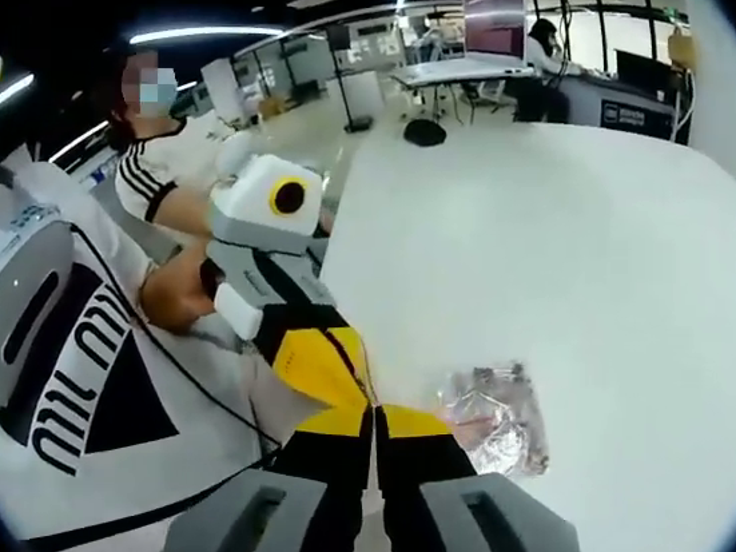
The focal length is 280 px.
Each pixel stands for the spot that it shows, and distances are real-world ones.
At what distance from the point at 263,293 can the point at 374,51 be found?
5.935 meters

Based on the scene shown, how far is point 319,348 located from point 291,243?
0.096 m

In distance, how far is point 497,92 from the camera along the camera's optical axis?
1.799m

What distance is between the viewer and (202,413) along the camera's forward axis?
0.234 m

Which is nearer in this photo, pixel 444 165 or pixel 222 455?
pixel 222 455

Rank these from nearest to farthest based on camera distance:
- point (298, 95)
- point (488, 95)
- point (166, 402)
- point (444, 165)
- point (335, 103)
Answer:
point (166, 402) → point (444, 165) → point (488, 95) → point (335, 103) → point (298, 95)

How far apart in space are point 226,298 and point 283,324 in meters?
0.043

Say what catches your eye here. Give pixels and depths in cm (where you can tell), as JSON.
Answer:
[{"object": "white table", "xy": [564, 251], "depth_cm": 22.9}, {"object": "white shirt", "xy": [96, 382]}, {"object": "monitor", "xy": [492, 10]}]

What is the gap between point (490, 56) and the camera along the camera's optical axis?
466 millimetres

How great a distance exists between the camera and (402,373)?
0.188 meters

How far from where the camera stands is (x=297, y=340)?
0.468ft

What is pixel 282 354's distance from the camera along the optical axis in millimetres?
144

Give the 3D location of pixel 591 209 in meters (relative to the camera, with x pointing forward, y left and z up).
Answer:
(0.264, -0.275, 0.083)

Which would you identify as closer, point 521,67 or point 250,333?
point 250,333

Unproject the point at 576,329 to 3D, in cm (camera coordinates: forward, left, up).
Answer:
(17.2, -15.9, -4.1)

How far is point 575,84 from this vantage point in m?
1.354

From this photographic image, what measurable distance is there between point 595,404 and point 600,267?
0.138 m

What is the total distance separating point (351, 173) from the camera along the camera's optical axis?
17.96 inches
